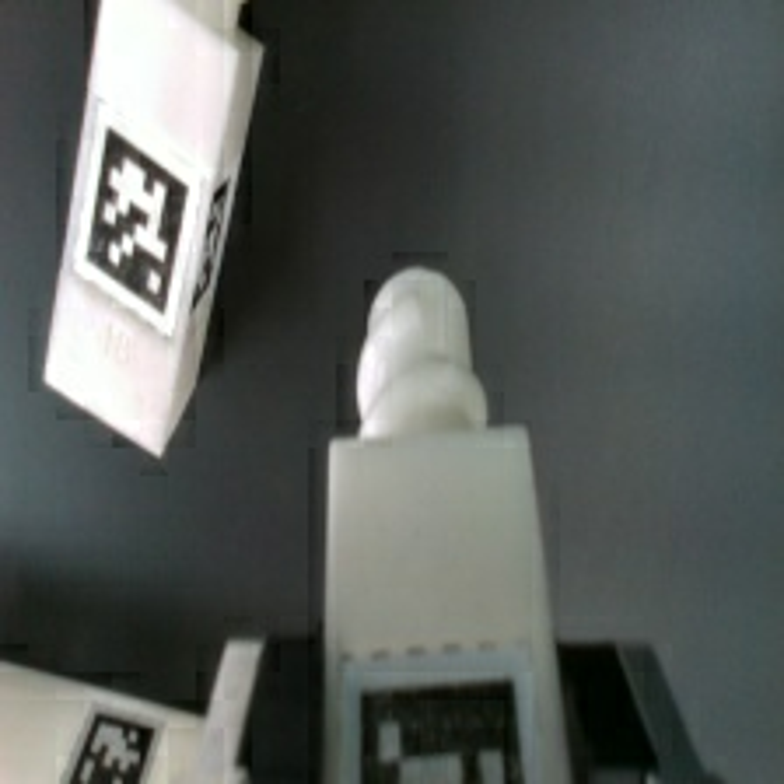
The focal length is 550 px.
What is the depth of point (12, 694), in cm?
18.1
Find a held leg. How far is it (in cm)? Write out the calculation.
Location: (439, 526)
Opposite edges: (330, 526), (540, 526)
Size in pixels = 540 - 330 = 210 px
True size ~ 2.8 cm
Depth = focal length * true size / size in pixels = 550 * 2.8 / 210 = 7.3 cm
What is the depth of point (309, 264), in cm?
16.6
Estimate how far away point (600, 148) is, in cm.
16.4
